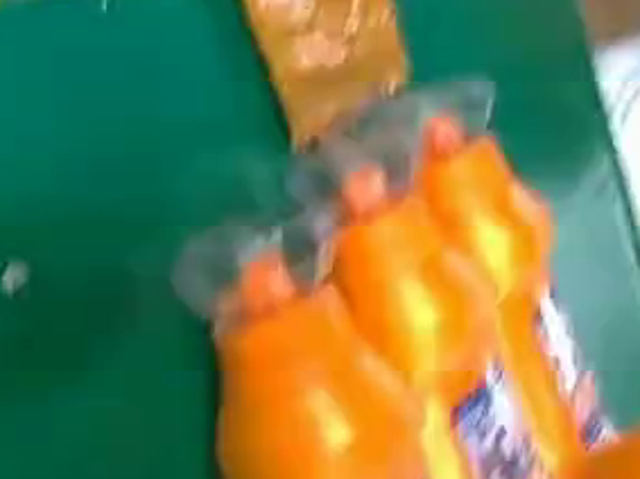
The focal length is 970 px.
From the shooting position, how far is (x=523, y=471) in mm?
435

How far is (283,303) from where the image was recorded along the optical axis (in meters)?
0.354

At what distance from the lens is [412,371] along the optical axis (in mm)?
399

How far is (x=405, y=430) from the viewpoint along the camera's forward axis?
357 millimetres

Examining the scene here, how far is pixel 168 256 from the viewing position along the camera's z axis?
382 mm

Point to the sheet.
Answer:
(326, 7)
